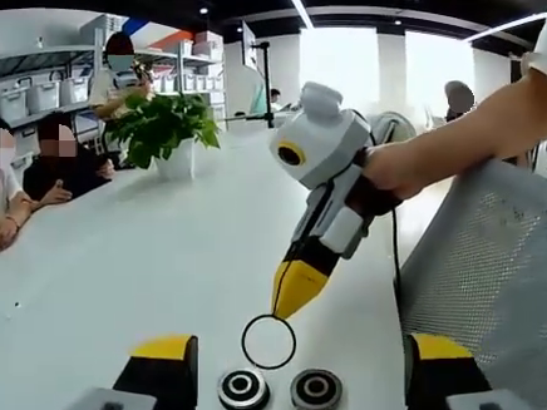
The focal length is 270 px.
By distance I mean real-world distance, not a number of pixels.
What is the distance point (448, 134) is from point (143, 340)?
0.398m

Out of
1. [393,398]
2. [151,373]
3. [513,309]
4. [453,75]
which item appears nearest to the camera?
[151,373]

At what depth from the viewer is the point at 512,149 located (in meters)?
0.198

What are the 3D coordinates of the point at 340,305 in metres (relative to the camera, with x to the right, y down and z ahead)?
(0.074, 0.115, 0.280)

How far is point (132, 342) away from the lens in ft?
0.790

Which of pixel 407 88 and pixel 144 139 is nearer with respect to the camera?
pixel 144 139

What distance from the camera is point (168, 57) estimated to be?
3.010m

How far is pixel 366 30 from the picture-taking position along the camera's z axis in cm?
451.7

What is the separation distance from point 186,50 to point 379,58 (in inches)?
151.68

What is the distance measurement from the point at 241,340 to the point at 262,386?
69mm

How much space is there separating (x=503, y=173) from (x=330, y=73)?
5639mm

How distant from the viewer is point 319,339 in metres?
0.239

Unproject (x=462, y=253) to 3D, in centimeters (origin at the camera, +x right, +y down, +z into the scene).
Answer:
(18.7, 4.8, 21.2)

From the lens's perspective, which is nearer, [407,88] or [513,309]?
[513,309]

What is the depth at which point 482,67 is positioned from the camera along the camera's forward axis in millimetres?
3978

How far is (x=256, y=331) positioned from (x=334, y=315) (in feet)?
0.284

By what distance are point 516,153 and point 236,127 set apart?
7.149 ft

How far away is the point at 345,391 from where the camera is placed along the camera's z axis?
0.178 metres

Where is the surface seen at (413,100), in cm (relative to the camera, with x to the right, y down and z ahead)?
(288.6, -227.2, 475.1)

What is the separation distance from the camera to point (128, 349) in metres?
0.232

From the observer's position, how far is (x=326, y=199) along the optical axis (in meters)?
0.240

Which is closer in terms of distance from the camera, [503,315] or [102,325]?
[503,315]

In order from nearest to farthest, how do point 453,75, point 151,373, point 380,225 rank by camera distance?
point 151,373 < point 380,225 < point 453,75
